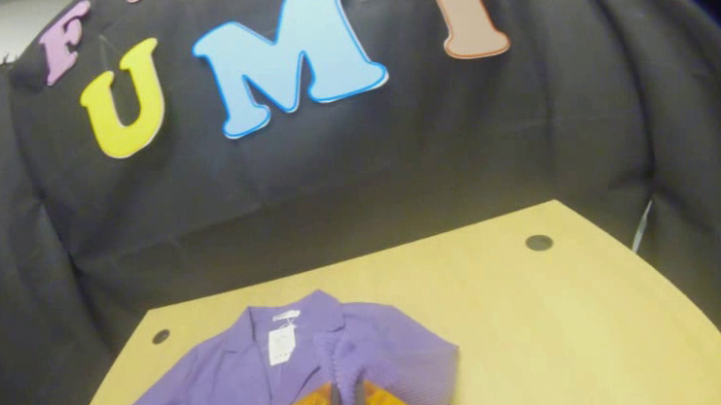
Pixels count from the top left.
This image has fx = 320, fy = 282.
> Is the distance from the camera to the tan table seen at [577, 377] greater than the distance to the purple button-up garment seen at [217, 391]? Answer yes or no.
no
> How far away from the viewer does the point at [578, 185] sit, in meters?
0.610 meters
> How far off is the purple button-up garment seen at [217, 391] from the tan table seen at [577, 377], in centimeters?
49.7 centimeters
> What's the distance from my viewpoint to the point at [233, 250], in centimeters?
67.2 centimeters
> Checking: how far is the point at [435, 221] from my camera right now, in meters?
0.648 meters
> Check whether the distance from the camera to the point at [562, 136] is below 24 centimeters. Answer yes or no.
no
